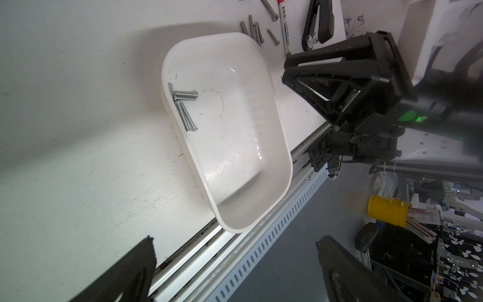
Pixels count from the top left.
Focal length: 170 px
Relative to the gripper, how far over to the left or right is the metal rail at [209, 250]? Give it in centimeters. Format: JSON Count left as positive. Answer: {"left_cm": 5.0}
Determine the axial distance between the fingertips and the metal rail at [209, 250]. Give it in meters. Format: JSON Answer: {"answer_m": 0.120}
